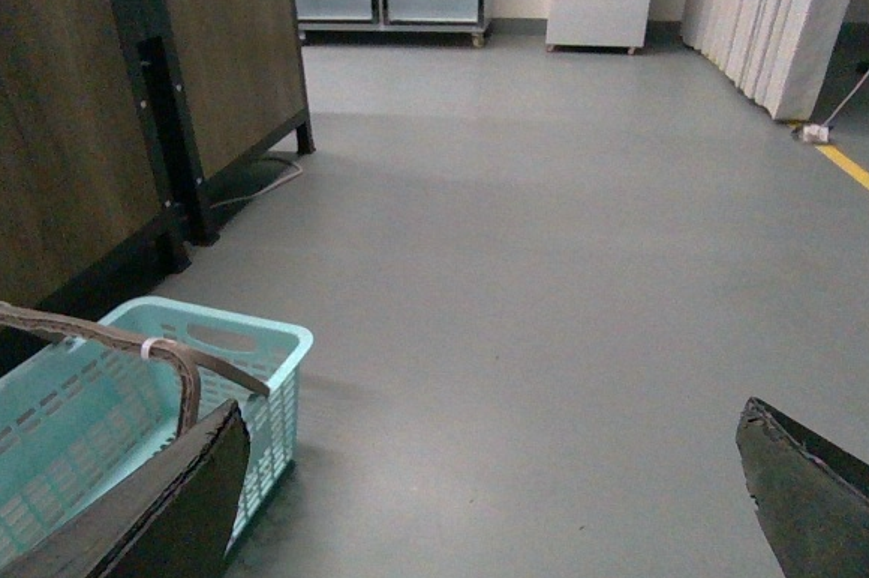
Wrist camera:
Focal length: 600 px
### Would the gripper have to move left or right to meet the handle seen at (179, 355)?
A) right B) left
B

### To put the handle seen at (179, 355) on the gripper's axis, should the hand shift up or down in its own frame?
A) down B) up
A

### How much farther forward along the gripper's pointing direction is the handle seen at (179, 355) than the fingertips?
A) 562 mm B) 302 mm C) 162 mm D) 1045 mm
B

